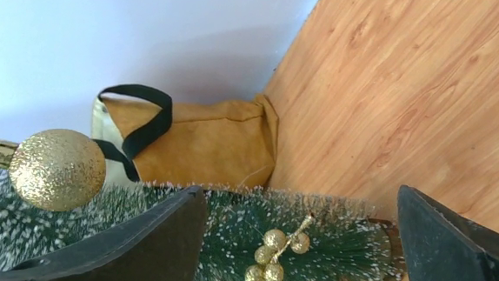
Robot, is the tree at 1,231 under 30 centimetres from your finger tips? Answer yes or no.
yes
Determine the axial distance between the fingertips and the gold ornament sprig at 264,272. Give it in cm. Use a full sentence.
Counting only the direction the gripper points, the gold ornament sprig at 264,272 is ahead of the jaw tips by 1.6 centimetres.
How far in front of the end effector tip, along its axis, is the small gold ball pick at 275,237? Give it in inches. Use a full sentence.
Moving straight along its axis, the tool tip reaches the level of the small gold ball pick at 275,237 after 1.2 inches.
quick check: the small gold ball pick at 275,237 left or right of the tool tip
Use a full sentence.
The small gold ball pick at 275,237 is positioned to the gripper's left.
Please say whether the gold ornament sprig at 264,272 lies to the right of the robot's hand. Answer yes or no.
no
